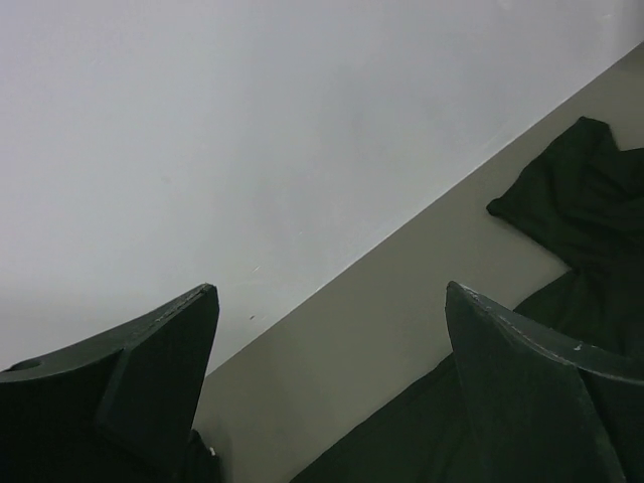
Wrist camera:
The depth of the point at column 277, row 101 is 348 mm.
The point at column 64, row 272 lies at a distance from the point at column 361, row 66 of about 345 mm.
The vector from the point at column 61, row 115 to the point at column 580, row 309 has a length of 457 mm.
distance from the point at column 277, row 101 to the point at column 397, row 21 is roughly 126 mm
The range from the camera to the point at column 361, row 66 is 356 mm.
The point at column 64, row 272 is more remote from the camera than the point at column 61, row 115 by 85 mm.
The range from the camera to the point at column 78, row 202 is 342 mm.
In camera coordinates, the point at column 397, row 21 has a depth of 341 mm.
